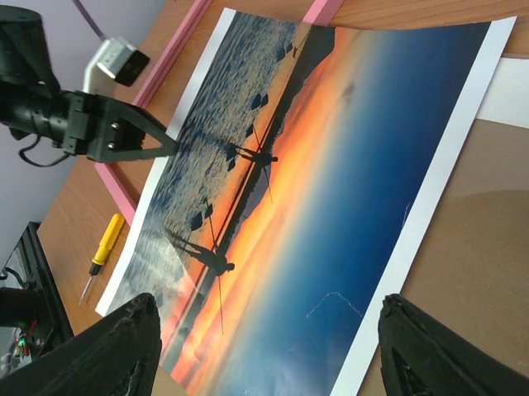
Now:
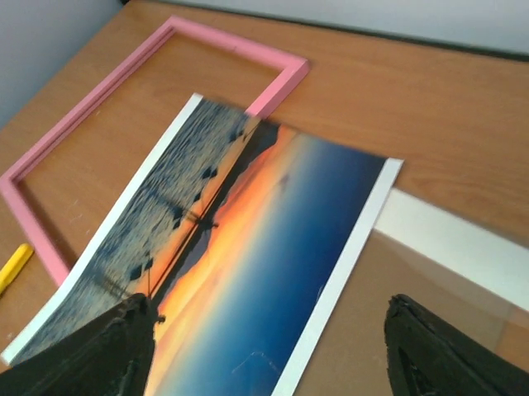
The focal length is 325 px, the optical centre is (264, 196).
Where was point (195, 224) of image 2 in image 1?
[252, 162]
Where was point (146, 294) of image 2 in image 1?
[211, 243]
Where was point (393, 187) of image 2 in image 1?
[502, 57]
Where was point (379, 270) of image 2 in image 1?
[493, 171]
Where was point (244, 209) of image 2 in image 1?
[304, 134]
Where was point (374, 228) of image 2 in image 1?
[477, 118]
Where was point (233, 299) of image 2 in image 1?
[301, 236]
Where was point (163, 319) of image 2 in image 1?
[232, 267]
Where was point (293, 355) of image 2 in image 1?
[379, 293]
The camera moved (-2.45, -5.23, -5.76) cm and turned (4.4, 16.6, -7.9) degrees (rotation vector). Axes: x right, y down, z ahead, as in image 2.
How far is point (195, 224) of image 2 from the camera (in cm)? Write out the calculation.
Same point in image 1: (252, 162)
Lens distortion: small
With the camera's turn undone = (252, 162) rotated by (-4.4, -16.6, 7.9) degrees = (158, 178)
Parallax in y = 178 - 224 = -46 px
Pixels from centre = 178 - 196 = -18 px
Depth = (focal length * move down - pixels from centre * move ahead) / parallax = (325 * (-5.23) - (-18) * (-5.76)) / (-46) = (-1699.75 - 103.68) / (-46) = -1803.43 / (-46) = 39.2 cm
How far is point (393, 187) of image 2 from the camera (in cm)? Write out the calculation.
Same point in image 1: (502, 57)
Lens distortion: small
With the camera's turn undone = (502, 57) rotated by (-4.4, -16.6, 7.9) degrees = (388, 126)
Parallax in y = 126 - 187 = -61 px
Pixels from centre = 126 - 196 = -70 px
Depth = (focal length * move down - pixels from centre * move ahead) / parallax = (325 * (-5.23) - (-70) * (-5.76)) / (-61) = (-1699.75 - 403.2) / (-61) = -2102.95 / (-61) = 34.5 cm
